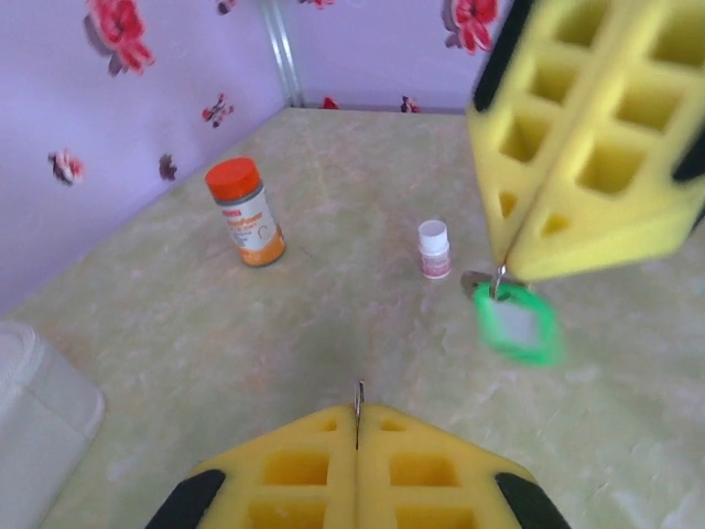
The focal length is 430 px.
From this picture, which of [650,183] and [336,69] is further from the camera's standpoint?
[336,69]

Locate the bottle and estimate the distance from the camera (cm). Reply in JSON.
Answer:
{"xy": [248, 215], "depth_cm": 43.3}

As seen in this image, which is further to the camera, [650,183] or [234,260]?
[234,260]

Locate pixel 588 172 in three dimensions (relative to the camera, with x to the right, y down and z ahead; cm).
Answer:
(4.9, -1.9, 9.0)

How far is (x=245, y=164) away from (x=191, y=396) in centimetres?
22.3

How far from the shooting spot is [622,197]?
0.082 m

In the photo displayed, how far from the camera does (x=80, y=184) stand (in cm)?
57.7

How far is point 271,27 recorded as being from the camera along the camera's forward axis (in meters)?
0.787

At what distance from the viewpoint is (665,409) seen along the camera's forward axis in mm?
283

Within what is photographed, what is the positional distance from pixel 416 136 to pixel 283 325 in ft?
1.260

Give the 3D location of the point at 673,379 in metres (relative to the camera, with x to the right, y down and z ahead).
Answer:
(0.222, 0.080, 0.297)

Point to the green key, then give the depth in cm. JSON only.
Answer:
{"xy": [516, 327], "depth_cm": 11.1}

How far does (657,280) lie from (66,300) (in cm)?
60.9

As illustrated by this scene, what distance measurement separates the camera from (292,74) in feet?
2.770

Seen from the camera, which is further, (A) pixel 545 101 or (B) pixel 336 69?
(B) pixel 336 69

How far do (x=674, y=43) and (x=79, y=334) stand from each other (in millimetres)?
521

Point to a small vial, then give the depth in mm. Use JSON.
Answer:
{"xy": [434, 249], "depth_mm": 392}

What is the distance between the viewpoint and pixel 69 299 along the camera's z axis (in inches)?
19.77

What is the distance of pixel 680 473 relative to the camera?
254 millimetres

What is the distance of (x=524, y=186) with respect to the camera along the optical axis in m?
0.094
